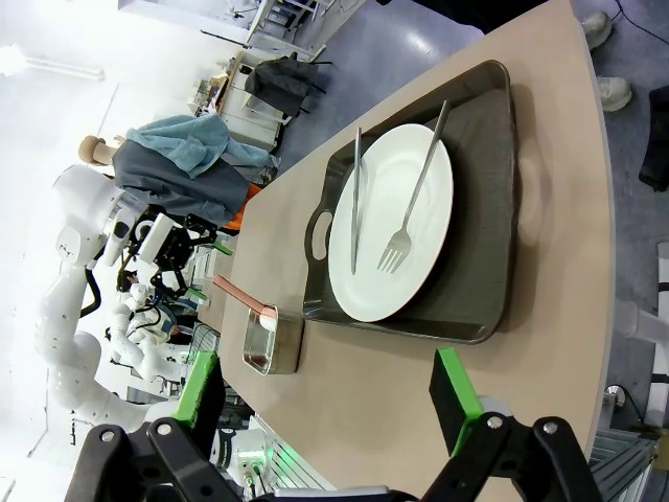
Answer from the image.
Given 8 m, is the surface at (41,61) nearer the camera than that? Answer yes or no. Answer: yes
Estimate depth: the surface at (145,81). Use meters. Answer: 4.3
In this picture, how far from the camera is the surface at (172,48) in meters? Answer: 3.9
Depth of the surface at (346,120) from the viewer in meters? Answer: 2.8
